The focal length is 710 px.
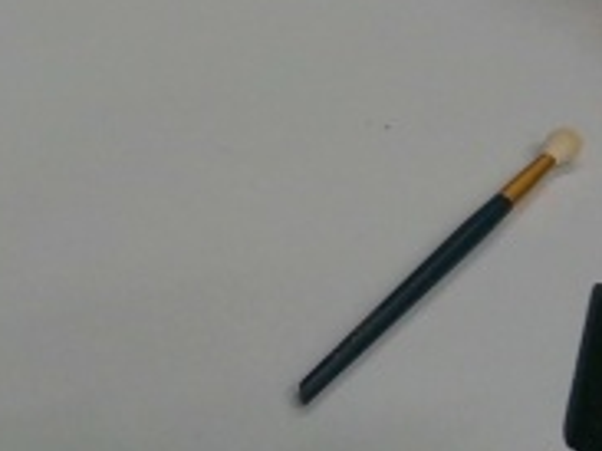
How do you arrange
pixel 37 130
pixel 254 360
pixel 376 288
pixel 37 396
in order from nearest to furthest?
pixel 37 396
pixel 254 360
pixel 376 288
pixel 37 130

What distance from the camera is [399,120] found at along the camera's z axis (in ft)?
0.94

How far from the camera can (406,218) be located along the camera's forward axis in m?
0.24

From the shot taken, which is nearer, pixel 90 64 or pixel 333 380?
pixel 333 380

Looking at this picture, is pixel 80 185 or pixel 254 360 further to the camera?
pixel 80 185

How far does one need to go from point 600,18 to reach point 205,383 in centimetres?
29.8

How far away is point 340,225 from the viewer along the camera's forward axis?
0.23 metres

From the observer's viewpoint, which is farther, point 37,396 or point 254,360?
point 254,360

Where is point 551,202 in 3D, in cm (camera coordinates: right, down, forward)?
(8.3, -0.7, 26.6)

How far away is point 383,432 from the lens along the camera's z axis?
18.1 cm

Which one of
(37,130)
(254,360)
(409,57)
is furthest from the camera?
(409,57)

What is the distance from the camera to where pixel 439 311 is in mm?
217

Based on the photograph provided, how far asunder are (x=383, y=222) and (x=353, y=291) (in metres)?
0.03

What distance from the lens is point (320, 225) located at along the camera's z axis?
23.3 centimetres

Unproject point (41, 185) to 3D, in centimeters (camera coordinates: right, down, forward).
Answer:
(-8.3, -1.3, 21.8)

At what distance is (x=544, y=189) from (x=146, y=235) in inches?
5.64

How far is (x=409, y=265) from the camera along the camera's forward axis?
228mm

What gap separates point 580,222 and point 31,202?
182mm

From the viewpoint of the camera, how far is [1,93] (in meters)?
0.25

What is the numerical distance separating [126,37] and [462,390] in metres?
0.20

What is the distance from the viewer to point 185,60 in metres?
0.29

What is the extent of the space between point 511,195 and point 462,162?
26 mm

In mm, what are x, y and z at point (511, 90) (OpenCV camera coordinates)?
(83, -55, 318)
